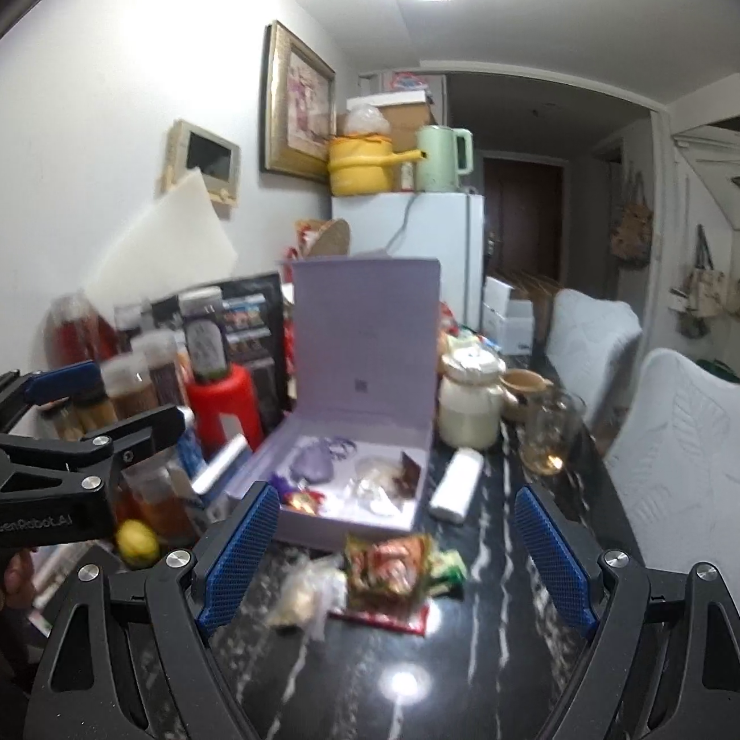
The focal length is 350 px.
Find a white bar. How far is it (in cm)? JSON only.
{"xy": [457, 484], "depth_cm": 44.5}
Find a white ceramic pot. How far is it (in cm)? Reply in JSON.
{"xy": [471, 399], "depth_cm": 49.1}
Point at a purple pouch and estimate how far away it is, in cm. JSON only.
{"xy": [314, 461], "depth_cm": 47.5}
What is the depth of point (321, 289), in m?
0.495
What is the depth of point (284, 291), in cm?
81.5
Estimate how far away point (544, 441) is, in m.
0.462
